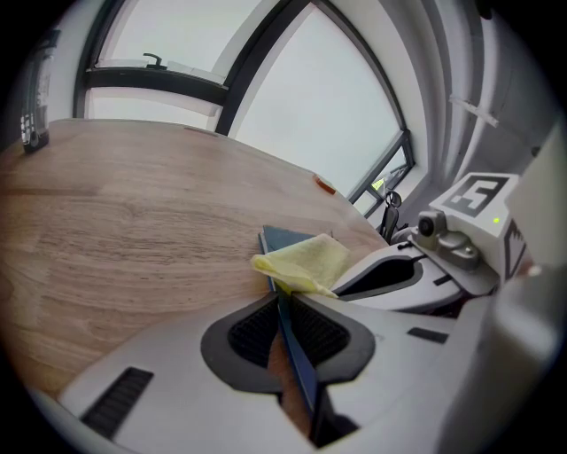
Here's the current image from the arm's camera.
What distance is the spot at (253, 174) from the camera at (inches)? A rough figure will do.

11in

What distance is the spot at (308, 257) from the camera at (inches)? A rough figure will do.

6in

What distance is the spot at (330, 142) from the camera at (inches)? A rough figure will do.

39in

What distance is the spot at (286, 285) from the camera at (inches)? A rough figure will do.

4in

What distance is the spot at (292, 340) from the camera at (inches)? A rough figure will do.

4in

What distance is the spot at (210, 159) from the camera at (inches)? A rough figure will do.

10in

